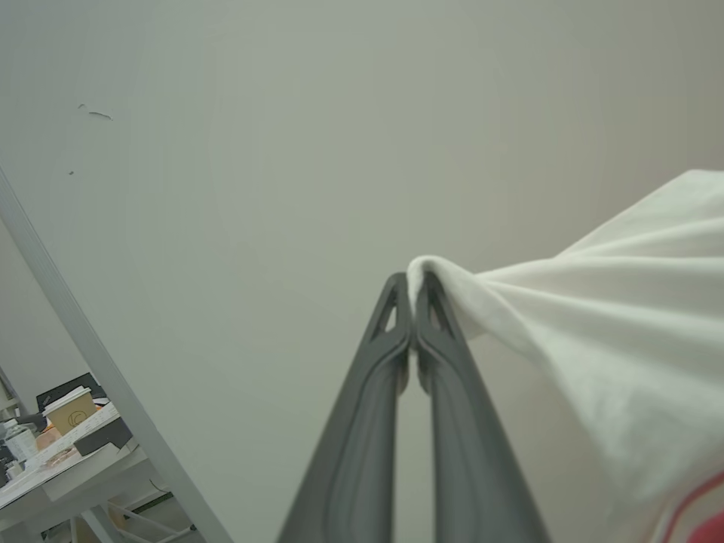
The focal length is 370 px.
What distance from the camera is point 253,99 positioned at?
1.113 feet

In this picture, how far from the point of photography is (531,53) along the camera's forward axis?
1.078ft

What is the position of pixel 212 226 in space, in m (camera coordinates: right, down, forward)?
(-0.144, -0.044, 0.367)

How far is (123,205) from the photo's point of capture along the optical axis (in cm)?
38.1

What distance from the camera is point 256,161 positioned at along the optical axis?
1.145 ft

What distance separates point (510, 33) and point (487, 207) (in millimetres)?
168

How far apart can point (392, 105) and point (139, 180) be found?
25.4 centimetres

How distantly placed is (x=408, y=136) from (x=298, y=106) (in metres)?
0.104

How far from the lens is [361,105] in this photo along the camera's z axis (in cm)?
33.2

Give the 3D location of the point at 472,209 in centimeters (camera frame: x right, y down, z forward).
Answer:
(11.2, -6.4, 36.2)

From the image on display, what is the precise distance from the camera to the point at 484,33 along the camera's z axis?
333mm

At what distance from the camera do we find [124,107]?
35.8cm

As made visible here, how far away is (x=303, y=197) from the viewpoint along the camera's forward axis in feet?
1.159

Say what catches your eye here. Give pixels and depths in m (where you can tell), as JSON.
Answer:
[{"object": "plain pale wall", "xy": [366, 136], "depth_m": 0.337}, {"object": "garment", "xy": [682, 316]}, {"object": "paper cup", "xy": [72, 410]}, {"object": "cluttered desk", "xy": [27, 467]}]

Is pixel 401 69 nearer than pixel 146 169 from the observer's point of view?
Yes

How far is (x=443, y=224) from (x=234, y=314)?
23.0 centimetres

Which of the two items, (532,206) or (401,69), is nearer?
(401,69)
